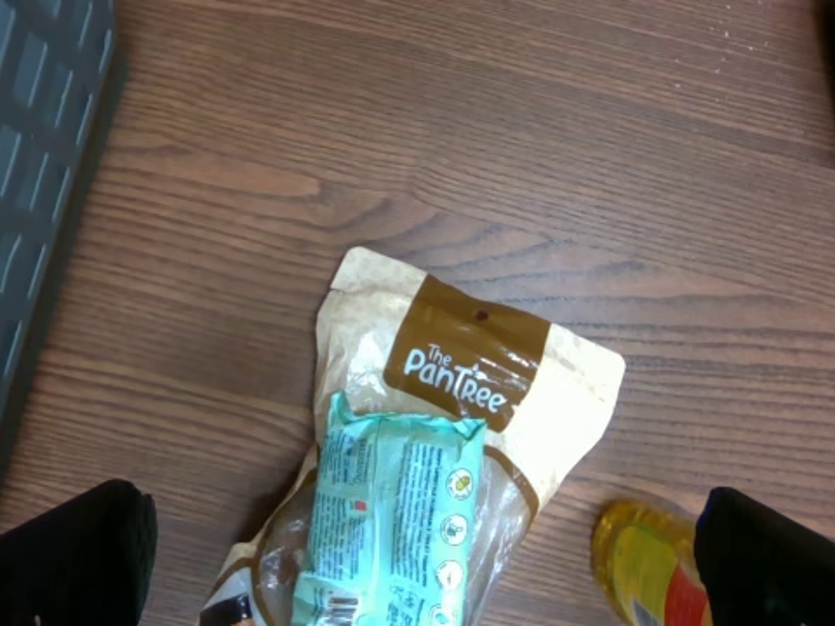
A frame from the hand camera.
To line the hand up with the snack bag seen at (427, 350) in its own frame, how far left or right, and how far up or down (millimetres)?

Right: 5 mm, down: 63 mm.

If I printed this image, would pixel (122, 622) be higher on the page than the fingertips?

No.

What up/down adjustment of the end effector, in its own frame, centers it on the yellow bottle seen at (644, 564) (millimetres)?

Down: 140 mm.

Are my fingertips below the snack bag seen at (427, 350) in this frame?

Yes.

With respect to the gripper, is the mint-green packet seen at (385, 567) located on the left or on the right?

Left.

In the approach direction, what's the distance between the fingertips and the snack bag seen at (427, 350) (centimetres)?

16.6 cm.

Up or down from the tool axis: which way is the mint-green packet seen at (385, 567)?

Down.

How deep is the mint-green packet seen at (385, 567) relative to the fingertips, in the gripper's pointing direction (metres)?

0.101 m.

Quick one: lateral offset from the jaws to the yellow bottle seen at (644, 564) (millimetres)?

Right: 103 mm.

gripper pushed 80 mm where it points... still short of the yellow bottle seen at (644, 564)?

Yes.

